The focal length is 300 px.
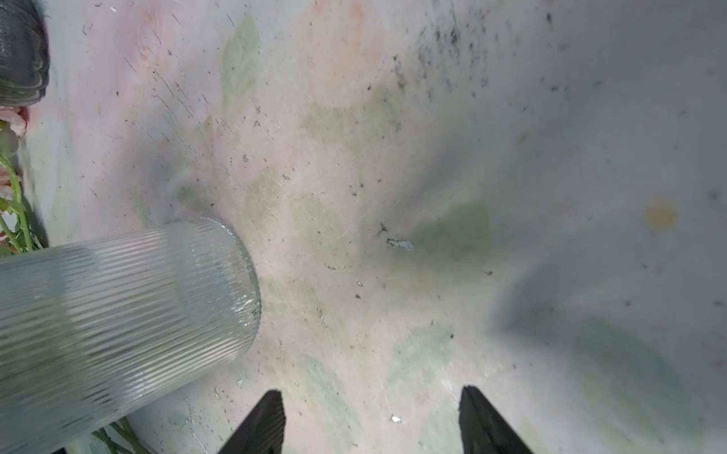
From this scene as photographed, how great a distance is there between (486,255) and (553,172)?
0.03 metres

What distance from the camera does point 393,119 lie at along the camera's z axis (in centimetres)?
12.3

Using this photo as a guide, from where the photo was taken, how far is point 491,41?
0.10m

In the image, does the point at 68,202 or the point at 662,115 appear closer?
the point at 662,115

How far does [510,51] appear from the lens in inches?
3.93

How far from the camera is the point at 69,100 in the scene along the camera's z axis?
0.885 feet

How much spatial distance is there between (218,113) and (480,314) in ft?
0.55

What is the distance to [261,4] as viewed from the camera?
148 millimetres

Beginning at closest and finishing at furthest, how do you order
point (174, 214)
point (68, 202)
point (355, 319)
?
point (355, 319)
point (174, 214)
point (68, 202)

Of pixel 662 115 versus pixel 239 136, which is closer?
pixel 662 115

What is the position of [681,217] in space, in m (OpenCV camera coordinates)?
(0.089, -0.003, 0.085)

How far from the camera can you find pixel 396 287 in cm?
13.2

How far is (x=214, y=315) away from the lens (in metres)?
0.16

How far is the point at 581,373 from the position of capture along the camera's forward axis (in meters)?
0.10

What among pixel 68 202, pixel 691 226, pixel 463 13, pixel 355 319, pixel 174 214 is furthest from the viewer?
pixel 68 202

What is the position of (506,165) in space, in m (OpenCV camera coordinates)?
(0.050, -0.020, 0.105)

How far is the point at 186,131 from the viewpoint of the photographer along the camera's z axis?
192mm

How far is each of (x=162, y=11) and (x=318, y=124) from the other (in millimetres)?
138

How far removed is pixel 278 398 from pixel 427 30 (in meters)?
0.13

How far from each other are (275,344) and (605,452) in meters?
0.15

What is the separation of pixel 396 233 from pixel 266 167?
0.08 metres

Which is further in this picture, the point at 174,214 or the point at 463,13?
the point at 174,214

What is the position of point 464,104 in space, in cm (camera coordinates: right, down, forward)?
(3.6, -4.1, 10.9)
